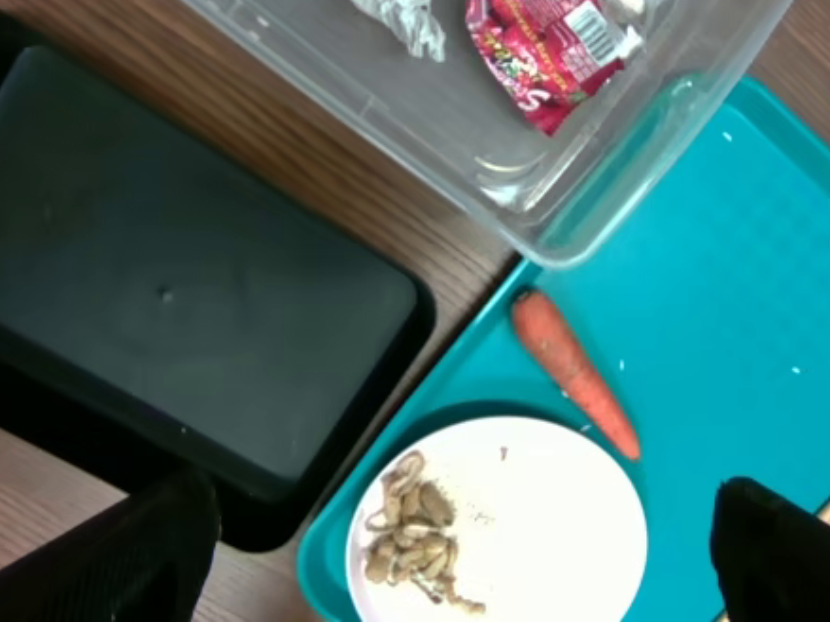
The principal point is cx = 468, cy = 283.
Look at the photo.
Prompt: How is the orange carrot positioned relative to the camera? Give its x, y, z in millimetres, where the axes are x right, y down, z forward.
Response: (42, 26, 343)

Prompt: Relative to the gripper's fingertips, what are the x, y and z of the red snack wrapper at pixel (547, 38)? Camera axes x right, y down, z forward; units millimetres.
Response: (42, -159, 220)

